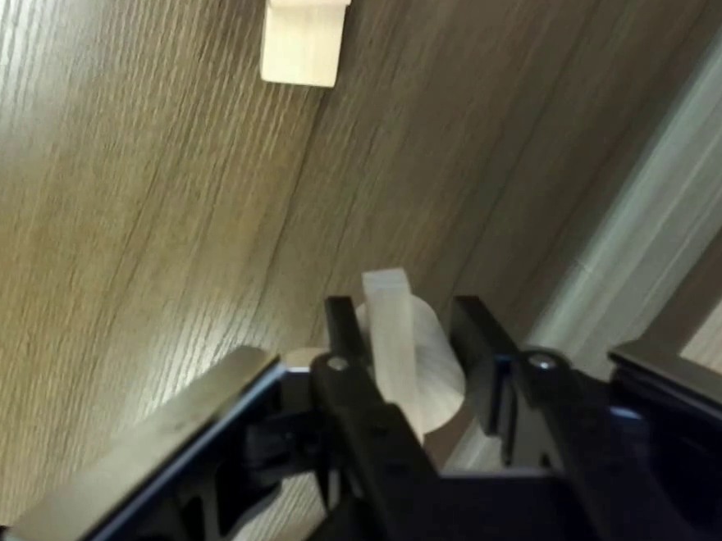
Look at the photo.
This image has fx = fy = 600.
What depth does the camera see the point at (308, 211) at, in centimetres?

29.3cm

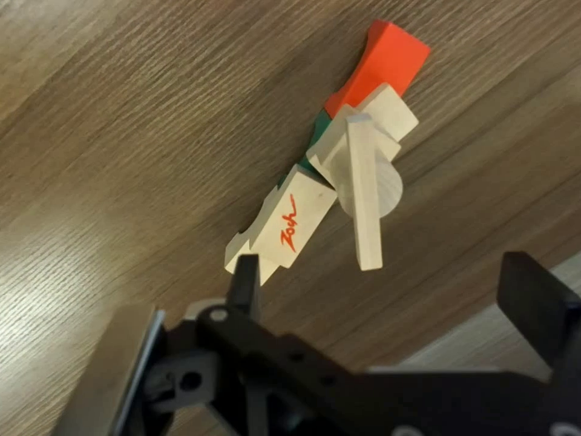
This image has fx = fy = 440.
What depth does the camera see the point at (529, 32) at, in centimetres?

27.5cm

